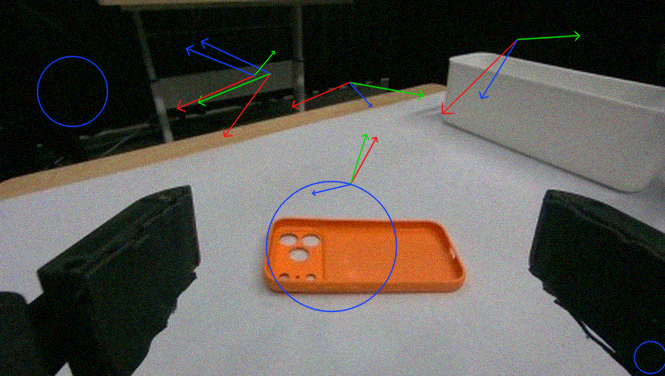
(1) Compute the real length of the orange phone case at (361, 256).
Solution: 0.155 metres
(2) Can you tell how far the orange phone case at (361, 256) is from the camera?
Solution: 0.280 metres
